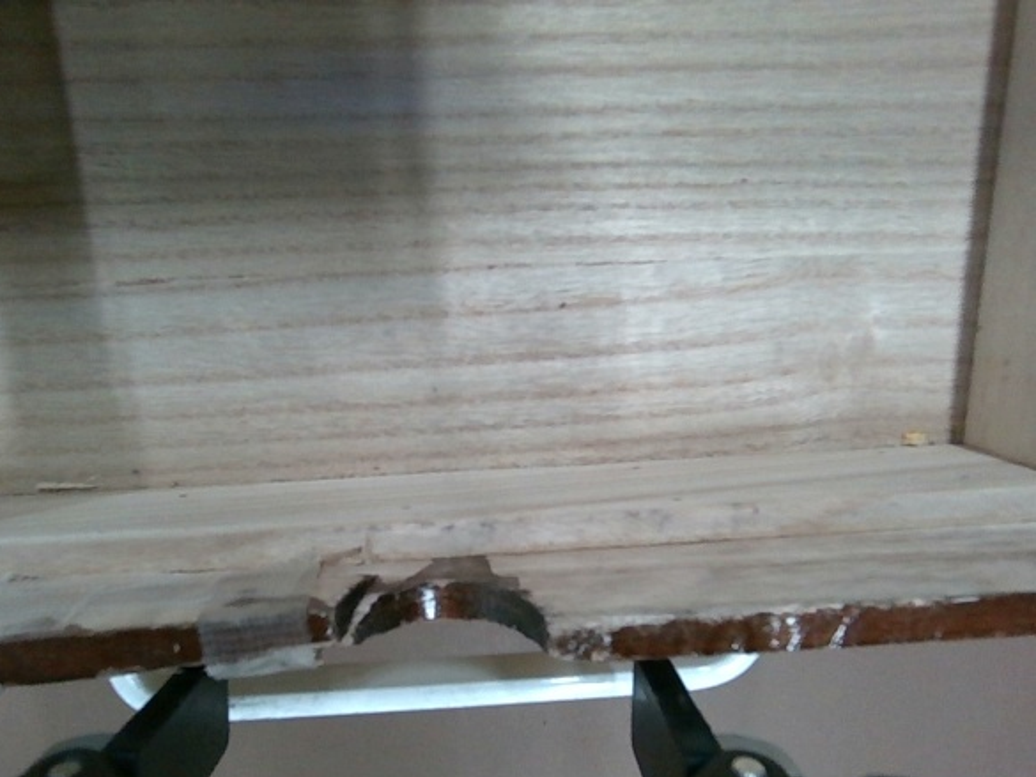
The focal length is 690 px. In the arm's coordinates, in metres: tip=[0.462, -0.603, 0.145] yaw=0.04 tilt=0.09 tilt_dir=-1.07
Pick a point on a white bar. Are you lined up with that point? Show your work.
White bar: pixel (498, 680)
Where the gripper would land: (432, 674)
Offset right in the picture ≈ 0.017 m
Offset up in the picture ≈ -0.003 m
Picture right, in the arm's axes = (cos(yaw), sin(yaw)) = (cos(0.04), sin(0.04)) = (0.999, 0.040)
Picture up, in the arm's axes = (-sin(yaw), cos(yaw)) = (-0.040, 0.999)
Move = offset right * picture right + offset up * picture up = 0.017 * (0.999, 0.040) + (-0.003) * (-0.040, 0.999) = (0.017, -0.002) m
Goal = tip + move = (0.462, -0.603) + (0.017, -0.002) = (0.479, -0.605) m
Distance to move = sqrt(0.017^2 + (-0.002)^2) = 0.017 m
Lined up (within 0.02 m)? 0.017 < 0.02, so yes
